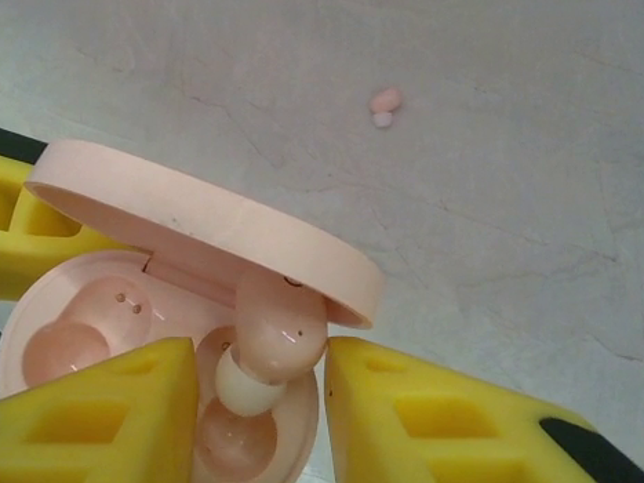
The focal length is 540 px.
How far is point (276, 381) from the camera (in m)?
0.086
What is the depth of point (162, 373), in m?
0.076
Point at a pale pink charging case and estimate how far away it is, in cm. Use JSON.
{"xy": [112, 301], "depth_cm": 10.4}
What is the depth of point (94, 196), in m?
0.074
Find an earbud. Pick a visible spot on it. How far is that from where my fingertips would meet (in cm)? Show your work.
Where the fingertips would meet: at (257, 366), depth ≈ 9.3 cm
Earbud: at (280, 315), depth ≈ 8.3 cm
Ahead = object depth - fingertip depth = 8.3 - 9.3 = -1.0 cm
Right of the fingertips ≈ 0.3 cm
Down from the fingertips ≈ -1.1 cm
Distance = sqrt(ahead^2 + right^2 + down^2) = sqrt((-1.0)^2 + 0.3^2 + (-1.1)^2) = 1.5 cm
